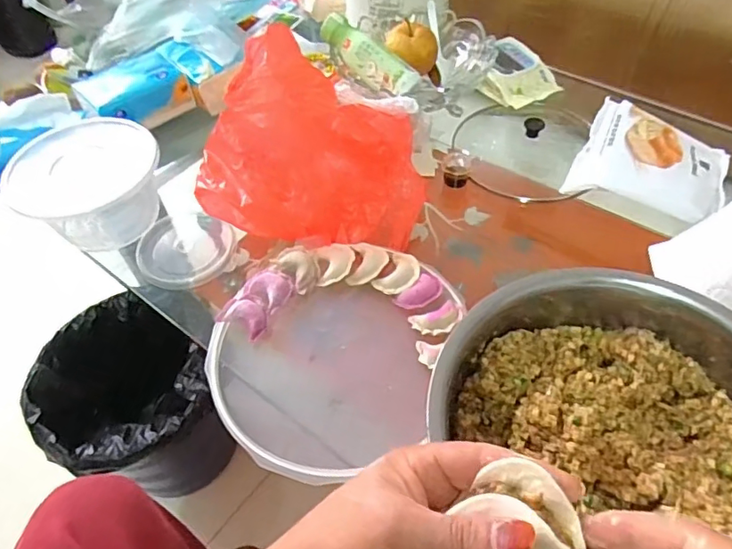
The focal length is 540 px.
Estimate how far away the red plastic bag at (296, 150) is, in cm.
64.4
